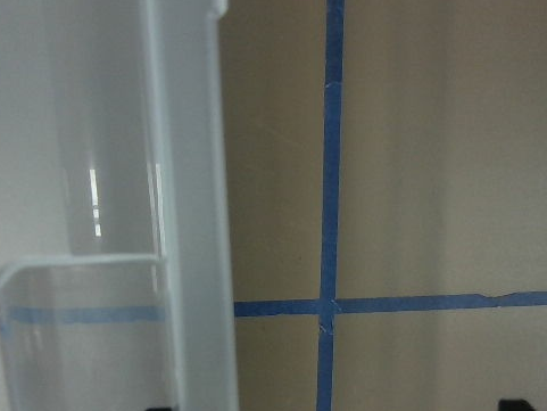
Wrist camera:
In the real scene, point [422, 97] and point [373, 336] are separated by 6.0 inches, point to point.
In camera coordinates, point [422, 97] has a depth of 12.2 inches.
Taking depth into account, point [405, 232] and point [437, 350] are 3.3 inches apart.
